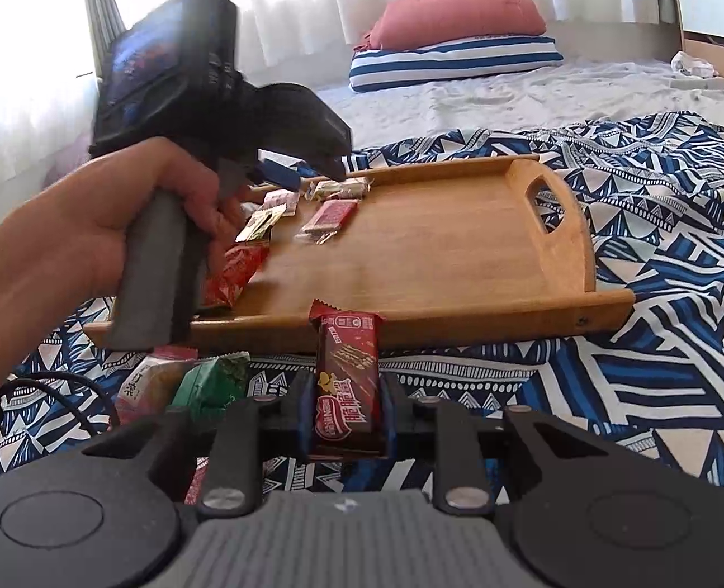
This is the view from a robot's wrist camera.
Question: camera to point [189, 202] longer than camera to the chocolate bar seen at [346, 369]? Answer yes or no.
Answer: yes

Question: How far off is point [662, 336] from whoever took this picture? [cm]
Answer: 19.1 centimeters

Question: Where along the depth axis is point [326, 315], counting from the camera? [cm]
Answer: 15.8 centimeters

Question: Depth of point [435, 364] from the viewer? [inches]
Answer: 8.5 inches

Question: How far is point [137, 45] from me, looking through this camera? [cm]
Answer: 17.5 centimeters

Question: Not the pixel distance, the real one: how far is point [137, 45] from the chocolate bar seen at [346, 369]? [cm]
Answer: 20.4 centimeters

